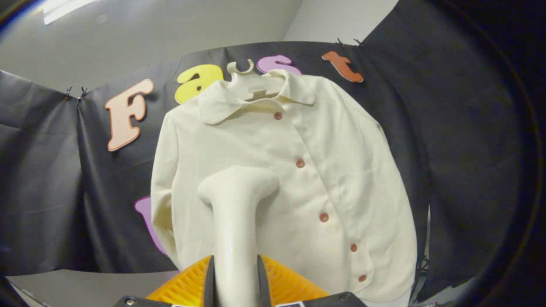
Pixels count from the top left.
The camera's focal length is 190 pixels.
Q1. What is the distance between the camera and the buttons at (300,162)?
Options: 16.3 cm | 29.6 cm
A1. 29.6 cm

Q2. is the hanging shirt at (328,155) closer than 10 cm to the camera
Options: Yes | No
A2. No

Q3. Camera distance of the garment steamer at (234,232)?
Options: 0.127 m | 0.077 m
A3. 0.127 m

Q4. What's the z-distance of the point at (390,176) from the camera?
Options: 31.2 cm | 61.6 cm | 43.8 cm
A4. 31.2 cm

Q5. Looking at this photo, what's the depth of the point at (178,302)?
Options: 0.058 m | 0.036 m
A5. 0.058 m

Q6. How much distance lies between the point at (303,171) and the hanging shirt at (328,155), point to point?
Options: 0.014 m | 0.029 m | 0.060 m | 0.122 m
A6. 0.060 m

